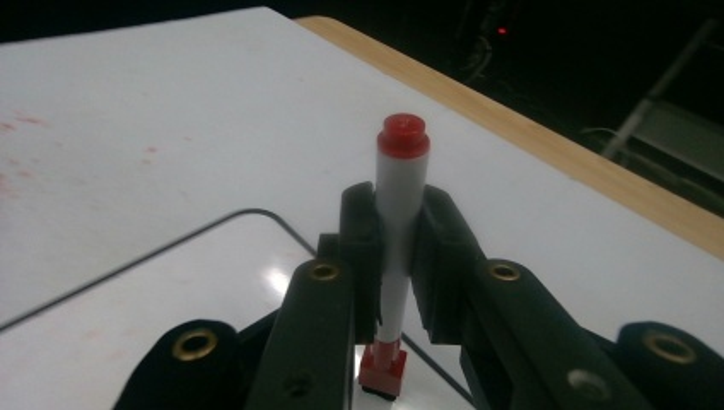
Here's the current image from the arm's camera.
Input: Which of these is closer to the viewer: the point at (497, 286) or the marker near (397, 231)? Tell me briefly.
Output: the point at (497, 286)
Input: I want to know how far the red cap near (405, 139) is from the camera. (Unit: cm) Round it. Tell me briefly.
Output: The depth is 8 cm.
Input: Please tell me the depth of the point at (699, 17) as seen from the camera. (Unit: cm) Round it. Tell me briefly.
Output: It's about 112 cm away.
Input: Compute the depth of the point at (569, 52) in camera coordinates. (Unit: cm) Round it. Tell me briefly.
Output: The camera is 149 cm from the point at (569, 52).
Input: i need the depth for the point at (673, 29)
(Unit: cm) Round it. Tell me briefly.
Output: Somewhere near 118 cm.
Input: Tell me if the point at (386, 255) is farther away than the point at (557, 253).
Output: no
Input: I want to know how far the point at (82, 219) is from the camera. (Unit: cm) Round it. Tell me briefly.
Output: 19 cm or so.
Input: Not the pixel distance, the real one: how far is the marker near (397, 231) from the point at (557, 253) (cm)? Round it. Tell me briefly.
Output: 18 cm
